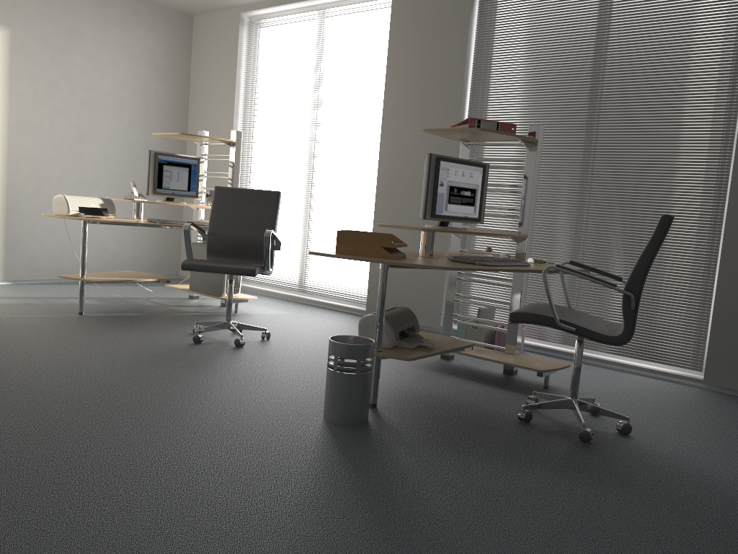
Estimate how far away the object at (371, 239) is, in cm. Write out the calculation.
Endpoints: (336, 238), (404, 242)
True size ≈ 34.5 cm
Size in pixels = sqrt((404 - 336)^2 + (242 - 238)^2) = 68 px
Focal length ≈ 640 px
Distance = focal length * true size / size in pixels = 640 * 34.5 / 68 = 324.7 cm
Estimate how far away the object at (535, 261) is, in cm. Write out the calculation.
Endpoints: (526, 260), (546, 261)
True size ≈ 12.3 cm
Size in pixels = sqrt((546 - 526)^2 + (261 - 260)^2) = 20 px
Distance = focal length * true size / size in pixels = 640 * 12.3 / 20 = 393.6 cm
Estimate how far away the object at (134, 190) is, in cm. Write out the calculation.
Endpoints: (123, 197), (146, 197)
True size ≈ 18.6 cm
Size in pixels = 146 - 123 = 23 px
Distance = focal length * true size / size in pixels = 640 * 18.6 / 23 = 517.6 cm
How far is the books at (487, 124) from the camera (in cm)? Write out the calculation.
Endpoints: (450, 126), (515, 133)
True size ≈ 39.9 cm
Size in pixels = sqrt((515 - 450)^2 + (133 - 126)^2) = 65 px
Distance = focal length * true size / size in pixels = 640 * 39.9 / 65 = 392.9 cm
